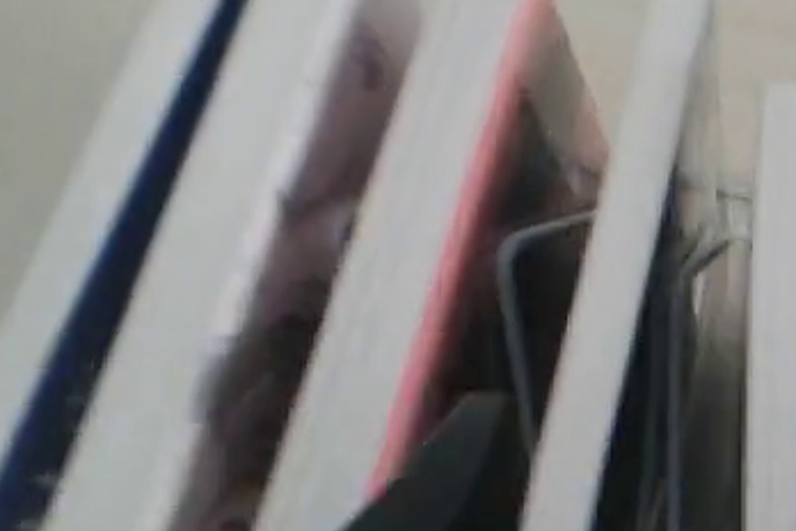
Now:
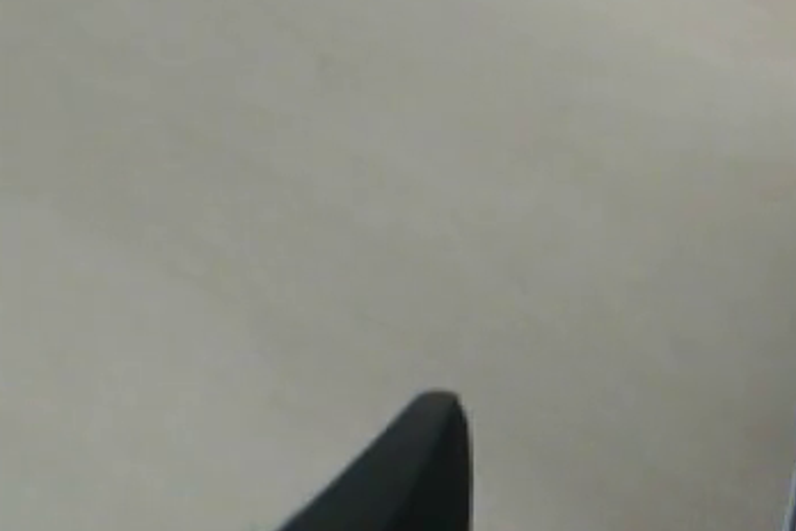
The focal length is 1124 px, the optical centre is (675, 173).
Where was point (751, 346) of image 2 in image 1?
hidden
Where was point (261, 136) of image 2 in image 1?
out of view
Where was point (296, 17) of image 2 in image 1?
out of view
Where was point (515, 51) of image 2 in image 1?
[88, 83]
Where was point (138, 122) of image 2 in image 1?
out of view
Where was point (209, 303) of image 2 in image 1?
out of view
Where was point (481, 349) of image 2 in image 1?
hidden
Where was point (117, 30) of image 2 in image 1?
out of view
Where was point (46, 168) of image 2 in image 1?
out of view
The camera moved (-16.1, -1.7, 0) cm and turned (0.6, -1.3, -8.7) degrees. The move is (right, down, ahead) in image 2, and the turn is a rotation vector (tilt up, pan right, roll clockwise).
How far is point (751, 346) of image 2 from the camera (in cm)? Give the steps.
In image 1: hidden, so can't triangulate
Depth by eye ≈ 42.3 cm
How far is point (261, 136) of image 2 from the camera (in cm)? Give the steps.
In image 1: out of view, so can't triangulate
Depth by eye ≈ 48.5 cm
